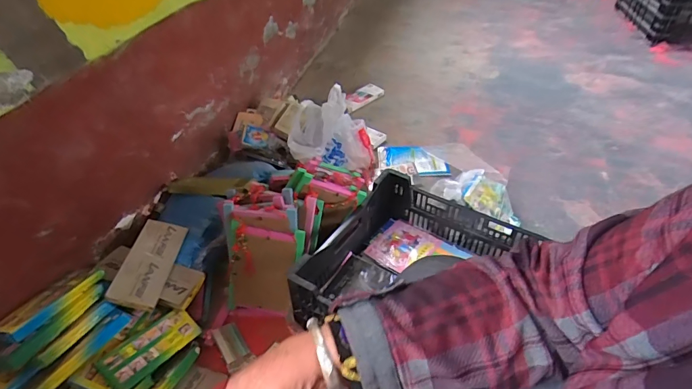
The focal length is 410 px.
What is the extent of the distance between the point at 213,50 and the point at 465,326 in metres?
1.13

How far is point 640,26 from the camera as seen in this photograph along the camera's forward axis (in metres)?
2.02

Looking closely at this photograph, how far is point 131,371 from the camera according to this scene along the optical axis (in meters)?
0.71

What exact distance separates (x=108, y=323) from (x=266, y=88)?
1.08 m

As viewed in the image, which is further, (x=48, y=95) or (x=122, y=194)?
(x=122, y=194)

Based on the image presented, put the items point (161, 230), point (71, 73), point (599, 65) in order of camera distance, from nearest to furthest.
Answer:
point (71, 73)
point (161, 230)
point (599, 65)

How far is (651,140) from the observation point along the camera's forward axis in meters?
1.40

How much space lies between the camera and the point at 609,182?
4.117ft

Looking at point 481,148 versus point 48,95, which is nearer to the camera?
point 48,95

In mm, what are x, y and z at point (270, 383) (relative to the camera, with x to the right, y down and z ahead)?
(-57, 142, 306)

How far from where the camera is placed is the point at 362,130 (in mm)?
1303

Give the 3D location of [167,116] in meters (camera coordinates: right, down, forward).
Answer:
(-0.458, -0.200, 1.046)

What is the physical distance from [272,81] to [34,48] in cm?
100.7

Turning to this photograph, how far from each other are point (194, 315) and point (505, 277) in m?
0.73

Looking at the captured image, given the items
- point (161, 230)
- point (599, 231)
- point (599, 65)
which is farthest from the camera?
point (599, 65)

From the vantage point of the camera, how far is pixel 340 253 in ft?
3.13

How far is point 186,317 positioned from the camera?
0.83 metres

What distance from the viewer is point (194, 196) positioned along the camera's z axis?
39.68 inches

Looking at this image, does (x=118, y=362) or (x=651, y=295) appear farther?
(x=118, y=362)

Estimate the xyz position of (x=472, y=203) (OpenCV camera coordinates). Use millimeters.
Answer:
(319, 23, 1035)

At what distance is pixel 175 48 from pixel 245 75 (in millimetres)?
383

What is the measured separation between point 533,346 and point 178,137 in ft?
3.28

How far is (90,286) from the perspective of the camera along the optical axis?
76.9 centimetres
